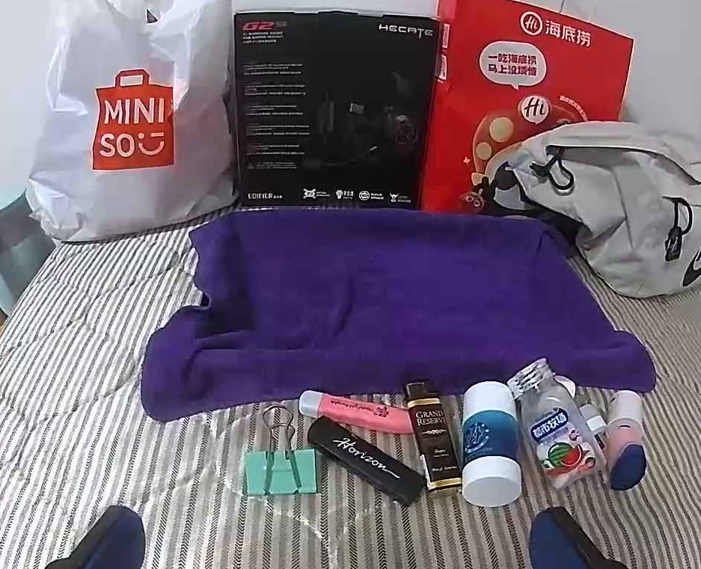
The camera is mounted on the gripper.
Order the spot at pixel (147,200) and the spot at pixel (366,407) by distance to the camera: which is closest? The spot at pixel (366,407)
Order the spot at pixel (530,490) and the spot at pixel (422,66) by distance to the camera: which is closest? The spot at pixel (530,490)
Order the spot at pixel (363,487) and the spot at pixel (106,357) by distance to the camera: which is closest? The spot at pixel (363,487)
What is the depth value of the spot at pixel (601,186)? 16.5 in
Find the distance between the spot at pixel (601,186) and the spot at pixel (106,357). 19.3 in
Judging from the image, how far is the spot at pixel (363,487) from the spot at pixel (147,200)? 14.5 in
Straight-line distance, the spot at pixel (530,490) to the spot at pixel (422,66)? 16.3 in
